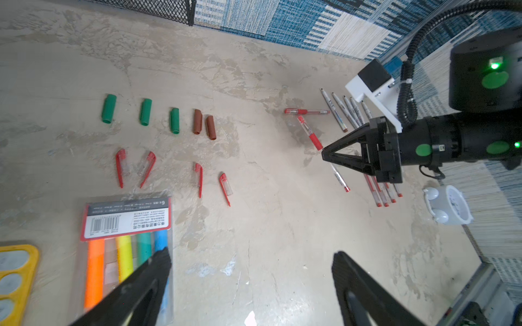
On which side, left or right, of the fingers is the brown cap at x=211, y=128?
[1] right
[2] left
2
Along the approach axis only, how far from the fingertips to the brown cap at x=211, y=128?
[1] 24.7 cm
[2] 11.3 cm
1
